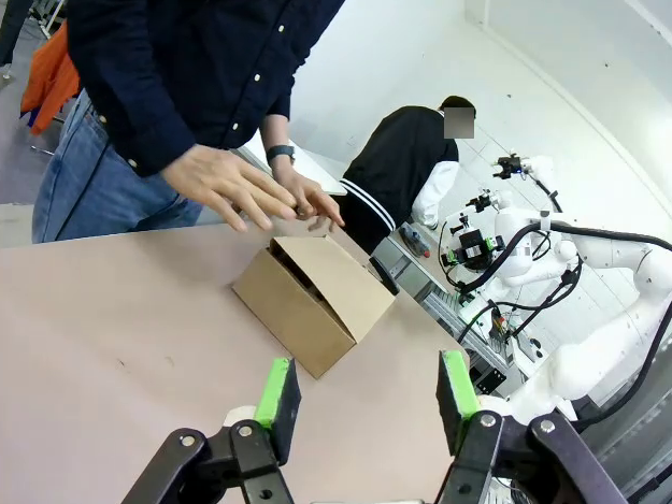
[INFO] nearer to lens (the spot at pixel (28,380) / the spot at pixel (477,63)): spot at pixel (28,380)
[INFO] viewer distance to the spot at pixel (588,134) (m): 2.74
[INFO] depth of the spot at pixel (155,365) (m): 0.35
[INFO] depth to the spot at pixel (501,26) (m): 2.58
